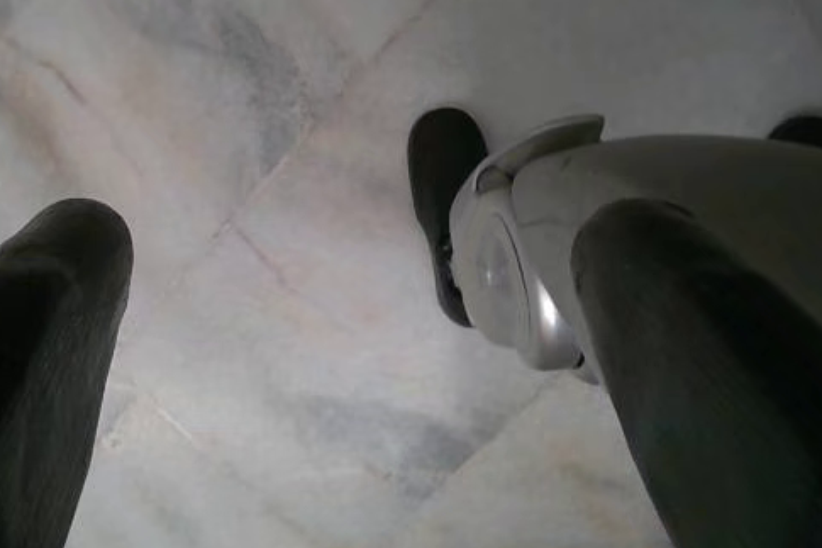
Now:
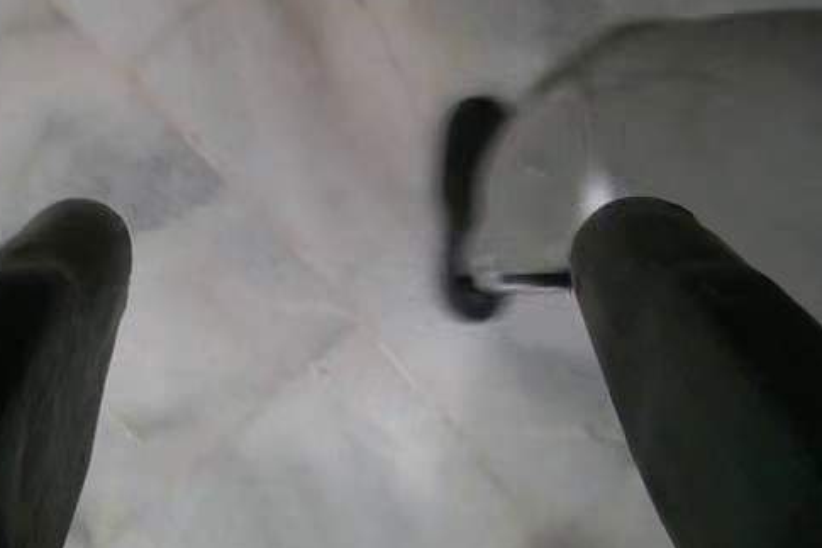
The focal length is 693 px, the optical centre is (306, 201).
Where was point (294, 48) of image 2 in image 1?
[30, 150]
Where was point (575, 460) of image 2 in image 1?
[361, 497]
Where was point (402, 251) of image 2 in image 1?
[163, 323]
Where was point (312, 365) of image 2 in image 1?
[103, 438]
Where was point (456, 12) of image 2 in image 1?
[168, 97]
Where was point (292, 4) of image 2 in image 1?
[21, 110]
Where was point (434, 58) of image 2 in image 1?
[157, 141]
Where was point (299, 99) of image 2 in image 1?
[44, 196]
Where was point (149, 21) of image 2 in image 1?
out of view
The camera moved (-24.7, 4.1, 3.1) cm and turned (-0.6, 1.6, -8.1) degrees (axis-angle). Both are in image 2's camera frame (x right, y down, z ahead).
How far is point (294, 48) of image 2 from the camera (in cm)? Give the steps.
In image 1: (30, 150)
Lens distortion: small
With the camera's turn undone = (30, 150) rotated by (0.6, -1.6, 8.1) degrees = (18, 102)
Shift in x = 18 − 294 = -276 px
Pixels from centre = 18 − 306 = -288 px
Depth = (focal length × move right − pixels from centre × move ahead) ÷ shift = (693 × (-24.7) − (-288) × 3.1) ÷ (-276) = (-17117.1 − (-892.8)) ÷ (-276) = -16224.3 ÷ (-276) = 58.8 cm
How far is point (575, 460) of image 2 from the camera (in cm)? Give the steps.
In image 1: (361, 497)
Lens distortion: small
With the camera's turn undone = (361, 497) rotated by (0.6, -1.6, 8.1) degrees = (300, 492)
Shift in x = 300 − 575 = -275 px
Pixels from centre = 300 − 306 = -6 px
Depth = (focal length × move right − pixels from centre × move ahead) ÷ shift = (693 × (-24.7) − (-6) × 3.1) ÷ (-275) = (-17117.1 − (-18.6)) ÷ (-275) = -17098.5 ÷ (-275) = 62.2 cm
